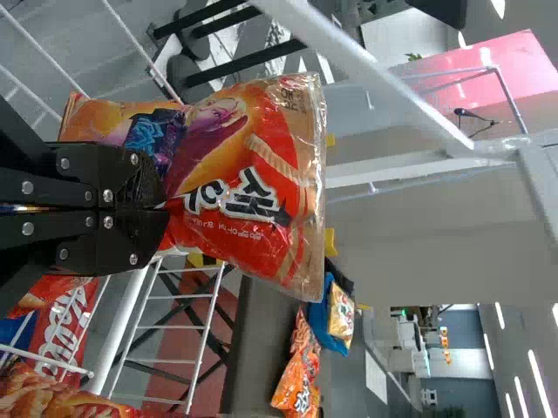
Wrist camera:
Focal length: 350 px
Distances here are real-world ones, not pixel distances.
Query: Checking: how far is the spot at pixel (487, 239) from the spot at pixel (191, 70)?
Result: About 1.76 metres, straight-line.
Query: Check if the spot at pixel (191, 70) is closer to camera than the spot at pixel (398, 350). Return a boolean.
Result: true
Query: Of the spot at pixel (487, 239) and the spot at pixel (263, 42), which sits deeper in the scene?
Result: The spot at pixel (263, 42) is further.
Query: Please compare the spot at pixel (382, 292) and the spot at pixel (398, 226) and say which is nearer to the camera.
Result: The spot at pixel (398, 226) is nearer the lens.
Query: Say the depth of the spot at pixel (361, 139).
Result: Roughly 1.82 metres.
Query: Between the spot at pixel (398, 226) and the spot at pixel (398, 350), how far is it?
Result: They're about 6.16 metres apart.
